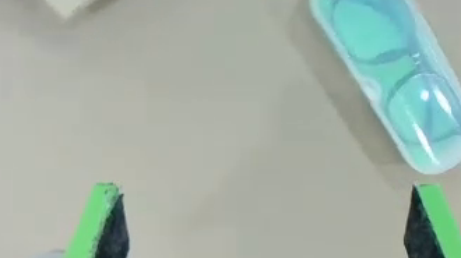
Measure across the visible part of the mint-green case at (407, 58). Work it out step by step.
Physical size ≈ 6.1 cm
Opposite edges: (361, 88), (436, 40)
Size in the image = sqrt((436 - 361)^2 + (88 - 40)^2) = 89 px
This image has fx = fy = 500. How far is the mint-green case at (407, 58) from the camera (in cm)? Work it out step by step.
Distance = focal length * physical size / size in the image = 500 * 6.1 / 89 = 34.3 cm
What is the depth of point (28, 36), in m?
0.287
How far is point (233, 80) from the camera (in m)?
0.325
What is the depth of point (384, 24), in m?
0.325
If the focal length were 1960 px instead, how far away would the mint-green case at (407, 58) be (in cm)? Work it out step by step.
Distance = focal length * physical size / size in the image = 1960 * 6.1 / 89 = 134.3 cm
